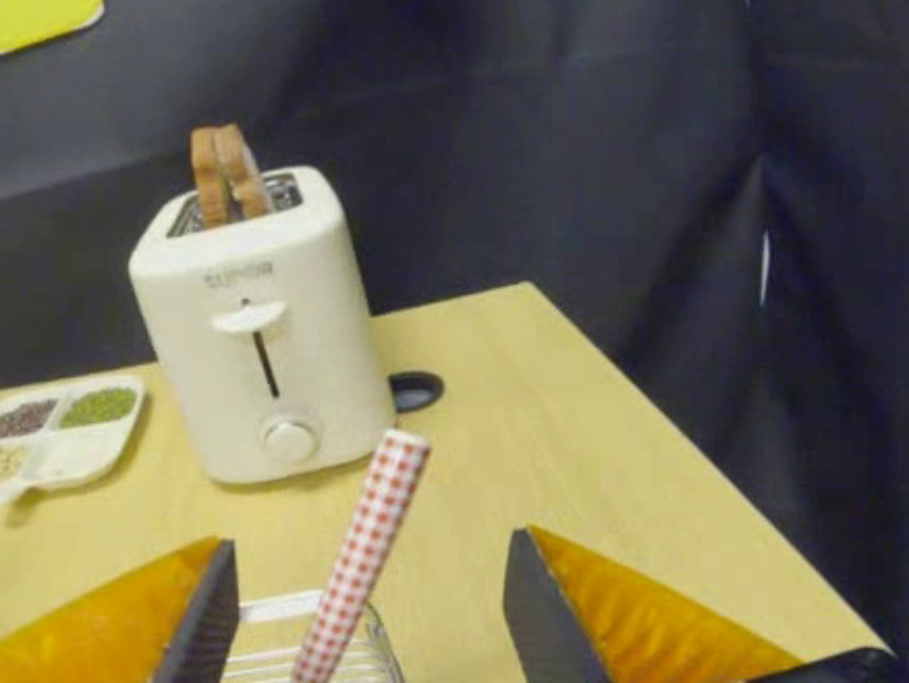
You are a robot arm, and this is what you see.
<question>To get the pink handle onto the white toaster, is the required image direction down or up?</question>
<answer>up</answer>
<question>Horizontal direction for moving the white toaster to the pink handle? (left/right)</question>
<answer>right</answer>
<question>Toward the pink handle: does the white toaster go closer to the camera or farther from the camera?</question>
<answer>closer</answer>
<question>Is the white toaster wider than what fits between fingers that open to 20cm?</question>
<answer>nope</answer>
